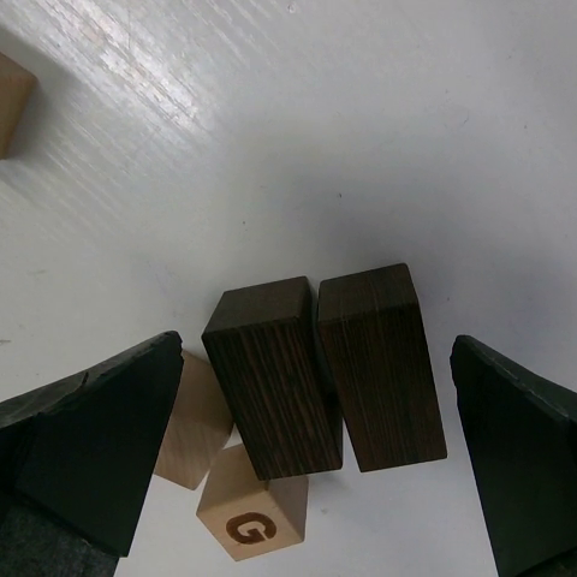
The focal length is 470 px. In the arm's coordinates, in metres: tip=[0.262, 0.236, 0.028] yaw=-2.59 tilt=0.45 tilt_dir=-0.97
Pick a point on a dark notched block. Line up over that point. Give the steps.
Dark notched block: at (372, 325)
Spot straight below the gripper: (314, 344)
Offset right in the picture ≈ 0.018 m
Offset up in the picture ≈ 0.014 m
Picture right, in the arm's axes = (cos(yaw), sin(yaw)) = (cos(-2.59), sin(-2.59)) = (-0.852, -0.524)
Picture up, in the arm's axes = (-sin(yaw), cos(yaw)) = (0.524, -0.852)
Move = offset right · picture right + offset up · picture up = 0.018 · (-0.852, -0.524) + 0.014 · (0.524, -0.852) = (-0.008, -0.021) m
Goal = tip + move = (0.262, 0.236) + (-0.008, -0.021) = (0.254, 0.215) m
Distance to move = √((-0.008)² + (-0.021)²) = 0.022 m
Lined up before the move (within 0.02 m)? 0.022 ≥ 0.02, so no
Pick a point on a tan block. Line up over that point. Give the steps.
Tan block: at (200, 423)
Spot straight below the gripper: (314, 344)
Offset right in the picture ≈ -0.035 m
Offset up in the picture ≈ -0.023 m
Picture right, in the arm's axes = (cos(yaw), sin(yaw)) = (cos(-2.59), sin(-2.59)) = (-0.852, -0.524)
Picture up, in the arm's axes = (-sin(yaw), cos(yaw)) = (0.524, -0.852)
Move = offset right · picture right + offset up · picture up = -0.035 · (-0.852, -0.524) + (-0.023) · (0.524, -0.852) = (0.018, 0.038) m
Goal = tip + move = (0.262, 0.236) + (0.018, 0.038) = (0.280, 0.274) m
Distance to move = √(0.018² + 0.038²) = 0.042 m
Lined up before the move (within 0.02 m)? 0.042 ≥ 0.02, so no
